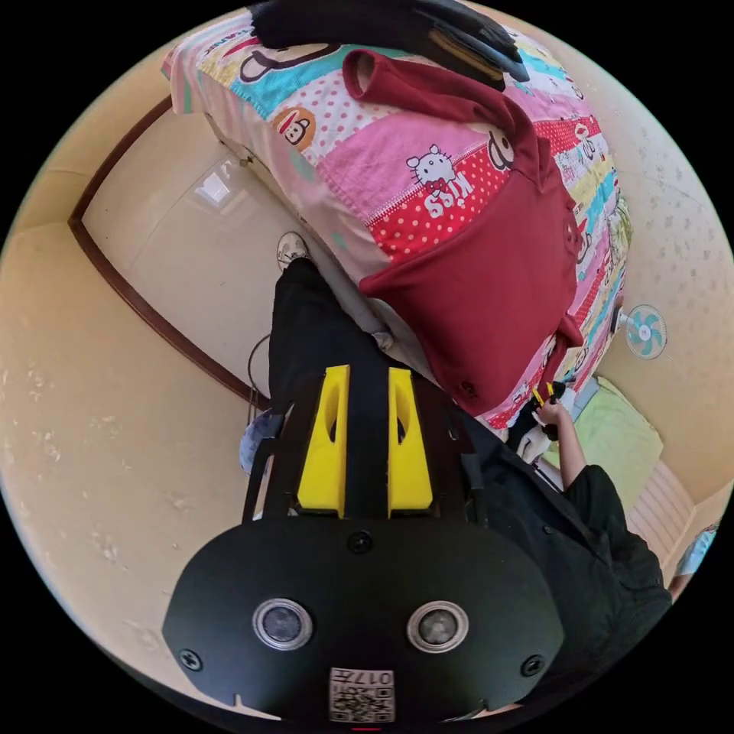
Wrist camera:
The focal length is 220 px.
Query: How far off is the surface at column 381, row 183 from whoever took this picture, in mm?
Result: 204 mm.
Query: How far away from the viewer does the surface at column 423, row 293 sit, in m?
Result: 0.308 m.
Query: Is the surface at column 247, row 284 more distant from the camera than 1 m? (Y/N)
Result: N.
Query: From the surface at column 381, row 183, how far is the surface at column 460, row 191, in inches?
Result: 4.8 in.
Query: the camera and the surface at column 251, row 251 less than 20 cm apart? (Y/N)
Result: N.
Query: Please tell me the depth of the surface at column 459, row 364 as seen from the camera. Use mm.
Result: 412 mm.
